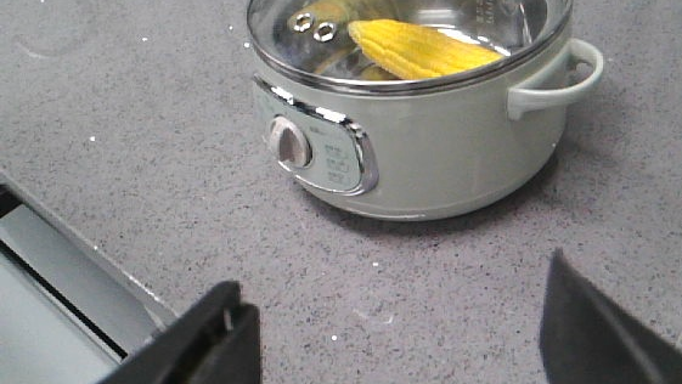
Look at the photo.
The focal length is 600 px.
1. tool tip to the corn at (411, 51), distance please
The gap is 37.7 cm.
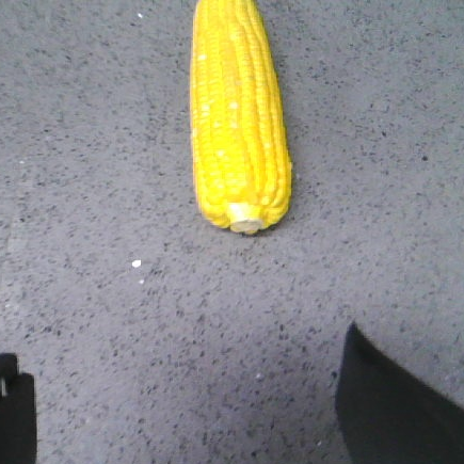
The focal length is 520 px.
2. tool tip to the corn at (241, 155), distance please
The gap is 16.4 cm.
